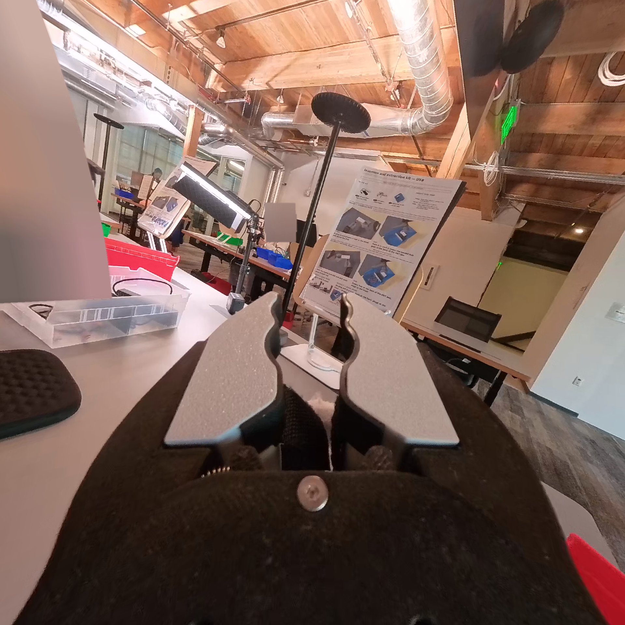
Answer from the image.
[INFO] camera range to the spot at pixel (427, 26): 183.9 centimetres
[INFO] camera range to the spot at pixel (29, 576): 21.5 centimetres
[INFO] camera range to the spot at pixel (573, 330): 354.6 centimetres
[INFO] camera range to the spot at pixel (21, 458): 29.5 centimetres
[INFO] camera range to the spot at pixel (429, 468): 5.8 centimetres
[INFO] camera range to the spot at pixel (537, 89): 297.4 centimetres
